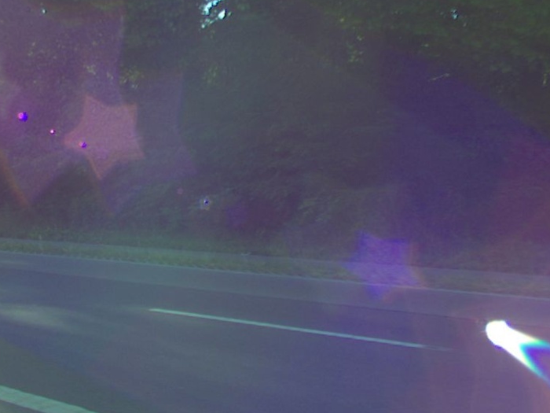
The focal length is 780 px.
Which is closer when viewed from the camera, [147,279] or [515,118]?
[147,279]

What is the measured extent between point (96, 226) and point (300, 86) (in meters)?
6.48

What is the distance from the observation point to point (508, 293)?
9833 mm

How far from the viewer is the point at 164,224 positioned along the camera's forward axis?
68.6 feet

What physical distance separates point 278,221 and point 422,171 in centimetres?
525

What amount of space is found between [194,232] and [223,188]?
4.11 ft

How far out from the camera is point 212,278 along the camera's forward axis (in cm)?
1082

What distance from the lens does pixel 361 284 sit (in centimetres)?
1034

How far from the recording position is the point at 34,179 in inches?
918

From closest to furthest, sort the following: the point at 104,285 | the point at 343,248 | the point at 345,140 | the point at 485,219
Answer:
the point at 104,285 → the point at 343,248 → the point at 345,140 → the point at 485,219

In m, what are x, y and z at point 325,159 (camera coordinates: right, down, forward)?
(1.04, -1.00, 17.26)

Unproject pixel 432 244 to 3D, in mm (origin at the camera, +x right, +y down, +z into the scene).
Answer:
(2951, 691, 15812)

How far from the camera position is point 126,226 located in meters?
20.4

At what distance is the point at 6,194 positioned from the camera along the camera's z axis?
2471 cm

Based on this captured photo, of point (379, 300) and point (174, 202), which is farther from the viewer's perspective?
point (174, 202)

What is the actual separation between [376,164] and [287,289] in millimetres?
7789

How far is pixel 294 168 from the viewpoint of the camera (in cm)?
1700

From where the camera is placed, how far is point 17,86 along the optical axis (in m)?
28.9

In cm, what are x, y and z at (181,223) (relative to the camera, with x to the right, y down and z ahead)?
(-230, 41, 1924)

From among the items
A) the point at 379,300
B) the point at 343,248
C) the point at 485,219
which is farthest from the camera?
the point at 485,219

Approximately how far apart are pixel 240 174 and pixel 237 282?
27.3ft

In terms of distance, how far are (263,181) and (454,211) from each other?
420 centimetres

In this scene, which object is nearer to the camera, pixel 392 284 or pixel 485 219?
pixel 392 284
